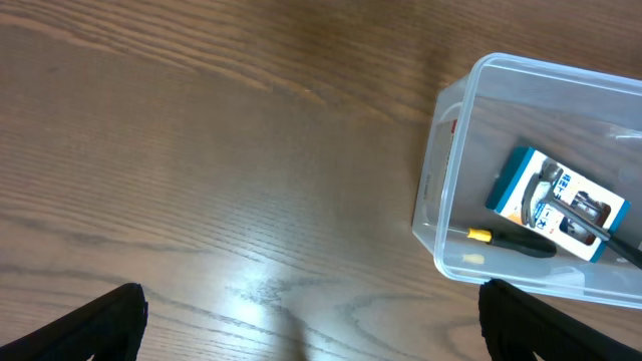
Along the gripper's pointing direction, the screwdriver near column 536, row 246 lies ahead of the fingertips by 0.22 m.
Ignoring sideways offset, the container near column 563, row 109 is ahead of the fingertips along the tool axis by 0.29 m.
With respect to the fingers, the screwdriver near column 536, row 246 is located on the right.
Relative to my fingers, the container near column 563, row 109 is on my right.
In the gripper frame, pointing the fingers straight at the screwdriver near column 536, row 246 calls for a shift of 0.24 m to the right and 0.15 m down.
